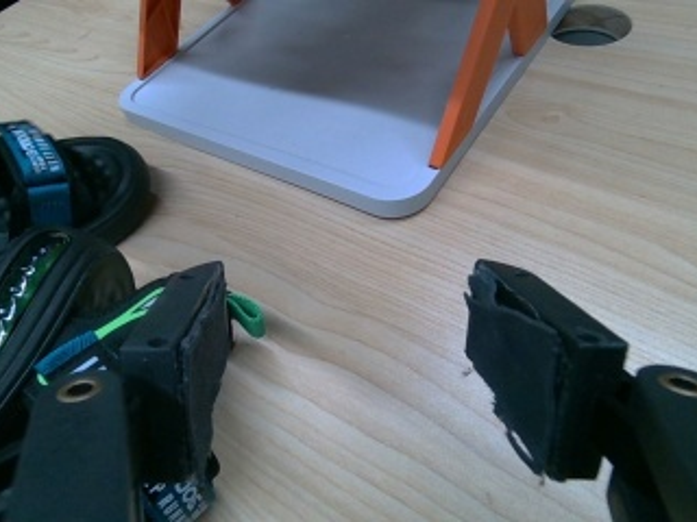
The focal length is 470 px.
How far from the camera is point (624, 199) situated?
234 millimetres

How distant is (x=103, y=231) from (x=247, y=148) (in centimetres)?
9.3

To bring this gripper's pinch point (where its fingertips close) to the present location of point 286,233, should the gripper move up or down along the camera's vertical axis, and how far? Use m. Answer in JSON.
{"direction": "up", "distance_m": 0.023}

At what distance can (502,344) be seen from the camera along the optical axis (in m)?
0.091

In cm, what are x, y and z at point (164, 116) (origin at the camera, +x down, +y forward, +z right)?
(-9.7, 30.6, -12.3)

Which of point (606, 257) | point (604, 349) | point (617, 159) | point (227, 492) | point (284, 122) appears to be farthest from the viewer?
point (284, 122)

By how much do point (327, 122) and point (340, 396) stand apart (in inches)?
6.43

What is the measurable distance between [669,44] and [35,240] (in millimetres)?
354

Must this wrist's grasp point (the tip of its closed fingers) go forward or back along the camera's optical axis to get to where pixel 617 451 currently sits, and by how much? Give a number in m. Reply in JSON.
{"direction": "back", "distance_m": 0.041}

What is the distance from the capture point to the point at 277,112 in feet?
0.962

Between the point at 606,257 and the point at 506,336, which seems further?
the point at 606,257

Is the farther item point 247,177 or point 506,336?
point 247,177

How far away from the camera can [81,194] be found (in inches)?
9.50

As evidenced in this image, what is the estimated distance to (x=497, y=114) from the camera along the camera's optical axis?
280 mm

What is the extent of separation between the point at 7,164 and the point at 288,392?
184 millimetres

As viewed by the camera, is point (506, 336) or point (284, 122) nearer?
point (506, 336)

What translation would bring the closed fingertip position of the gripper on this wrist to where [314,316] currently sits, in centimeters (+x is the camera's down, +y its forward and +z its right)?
(1.7, 10.3, -1.5)

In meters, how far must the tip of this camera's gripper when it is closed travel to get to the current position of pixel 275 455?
0.101

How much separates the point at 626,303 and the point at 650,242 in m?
0.035

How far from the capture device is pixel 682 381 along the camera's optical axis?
71mm

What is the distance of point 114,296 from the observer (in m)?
0.181

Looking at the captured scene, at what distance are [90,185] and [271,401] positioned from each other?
157 mm

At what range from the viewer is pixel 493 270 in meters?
0.098

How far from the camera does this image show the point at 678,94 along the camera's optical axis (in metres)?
0.271

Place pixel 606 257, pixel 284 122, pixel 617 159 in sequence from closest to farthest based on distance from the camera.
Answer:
pixel 606 257 < pixel 617 159 < pixel 284 122

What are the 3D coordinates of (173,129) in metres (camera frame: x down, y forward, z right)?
(-0.086, 0.298, -0.114)

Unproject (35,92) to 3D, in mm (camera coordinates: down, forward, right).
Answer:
(-141, 369, -260)
